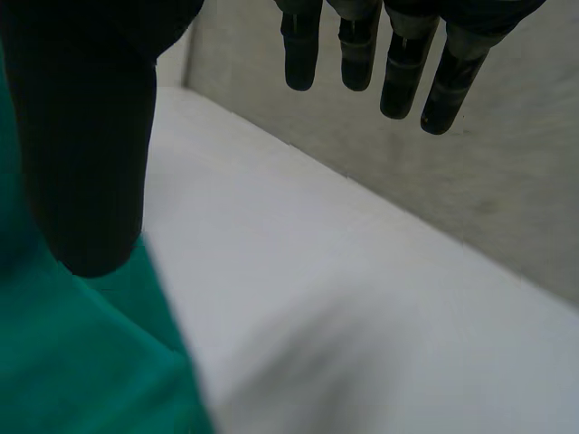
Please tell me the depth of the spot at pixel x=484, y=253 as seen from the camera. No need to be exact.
Around 59 cm
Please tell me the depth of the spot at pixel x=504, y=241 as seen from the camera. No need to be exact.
Around 57 cm
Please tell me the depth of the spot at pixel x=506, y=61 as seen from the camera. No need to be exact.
Around 52 cm
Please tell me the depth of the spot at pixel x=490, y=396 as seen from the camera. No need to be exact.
Around 31 cm
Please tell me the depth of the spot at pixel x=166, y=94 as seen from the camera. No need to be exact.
Around 83 cm
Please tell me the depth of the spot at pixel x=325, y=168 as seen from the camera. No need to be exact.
Around 72 cm
